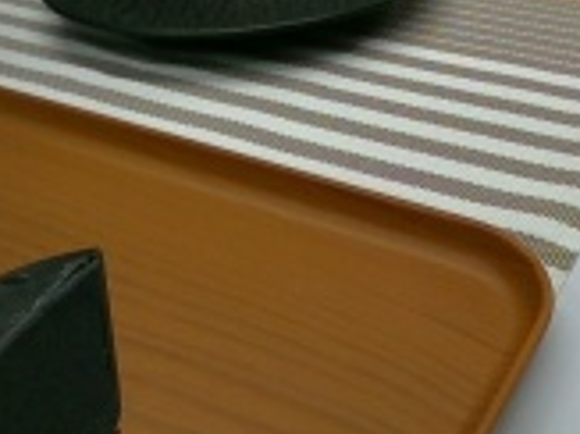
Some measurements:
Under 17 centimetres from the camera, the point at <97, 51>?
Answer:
no
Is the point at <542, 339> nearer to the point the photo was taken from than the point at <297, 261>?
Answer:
yes
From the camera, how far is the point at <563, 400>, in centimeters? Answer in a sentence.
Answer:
The distance from the camera to the point at <563, 400> is 18.5 centimetres.
